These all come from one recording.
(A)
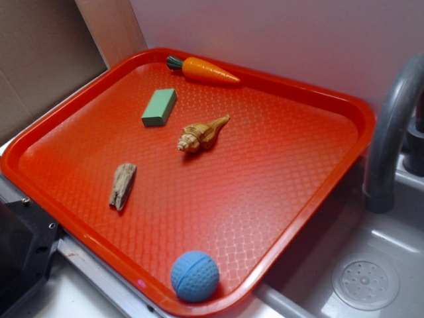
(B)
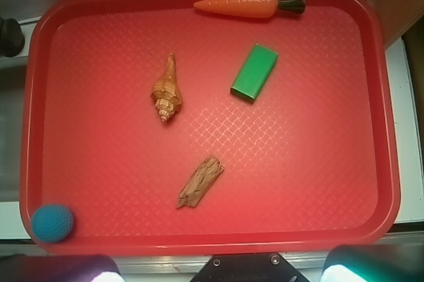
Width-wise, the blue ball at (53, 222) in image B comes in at 4 cm.
